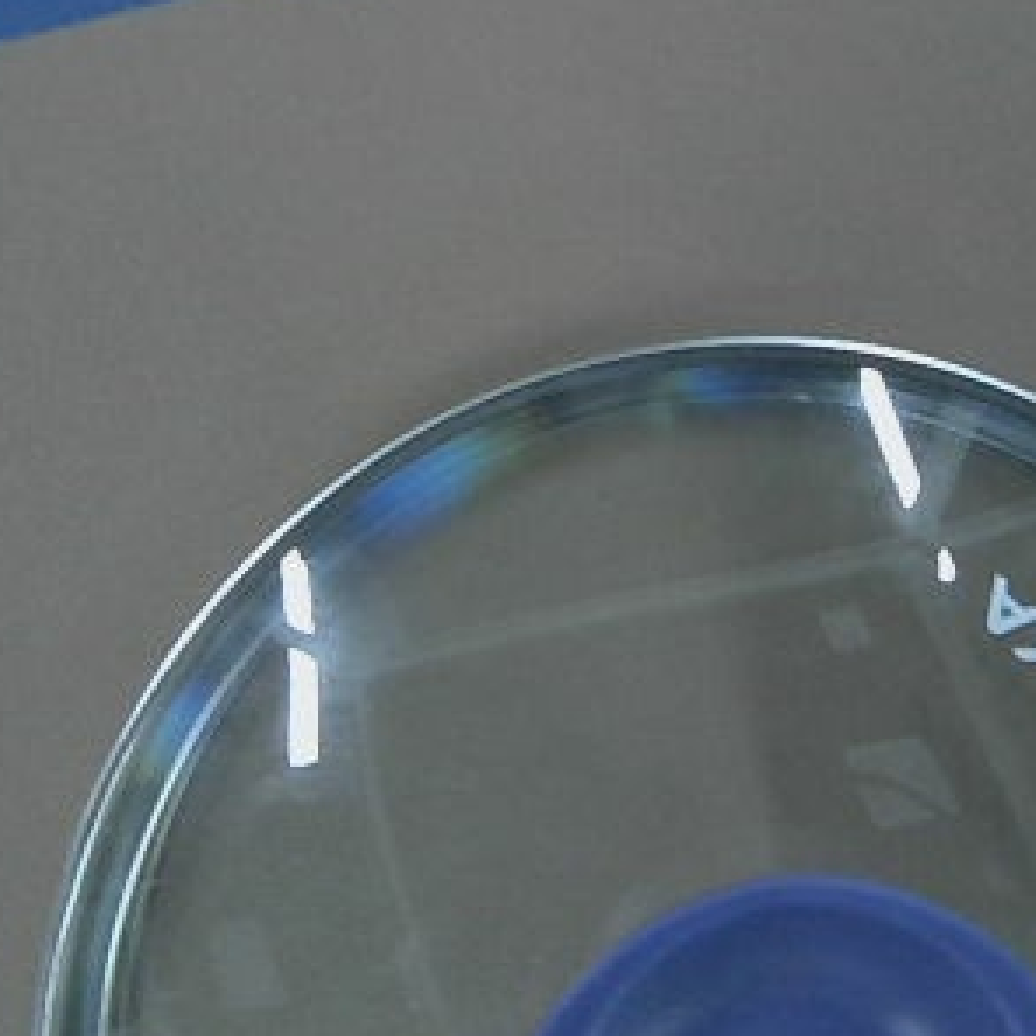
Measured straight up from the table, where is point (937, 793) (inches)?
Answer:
Its height is 0.0 inches.
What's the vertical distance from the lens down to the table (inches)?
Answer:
It's 8.6 inches up.
